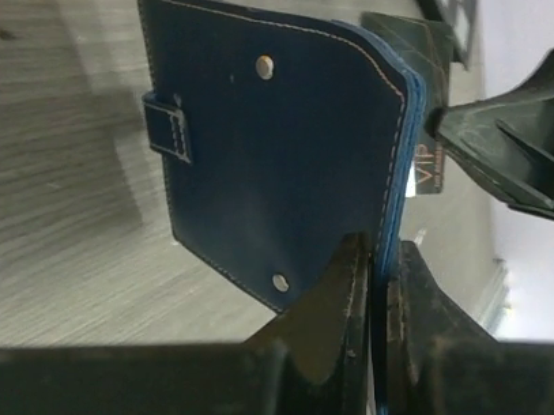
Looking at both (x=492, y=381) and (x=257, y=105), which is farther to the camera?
(x=257, y=105)

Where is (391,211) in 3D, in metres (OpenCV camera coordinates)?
(0.024, 0.001, 0.123)

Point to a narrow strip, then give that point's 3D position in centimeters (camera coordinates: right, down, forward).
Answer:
(430, 153), at (7.7, -2.7, 28.4)

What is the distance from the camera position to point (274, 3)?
341mm

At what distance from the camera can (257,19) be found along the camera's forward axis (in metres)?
0.150

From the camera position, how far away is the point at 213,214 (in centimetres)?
21.0

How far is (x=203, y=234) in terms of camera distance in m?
0.223

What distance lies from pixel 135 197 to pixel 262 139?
0.112 metres

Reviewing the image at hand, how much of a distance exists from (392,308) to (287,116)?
0.070m

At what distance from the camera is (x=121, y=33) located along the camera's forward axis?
25.3 centimetres

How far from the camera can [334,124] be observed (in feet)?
0.442

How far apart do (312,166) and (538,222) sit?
739 mm

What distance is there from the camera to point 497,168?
0.944 feet

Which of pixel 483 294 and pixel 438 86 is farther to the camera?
pixel 483 294

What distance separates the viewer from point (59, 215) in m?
0.234

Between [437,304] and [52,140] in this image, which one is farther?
[52,140]

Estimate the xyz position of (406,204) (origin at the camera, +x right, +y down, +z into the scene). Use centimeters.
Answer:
(11.8, -0.2, 52.4)

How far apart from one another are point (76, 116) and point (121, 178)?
0.032m
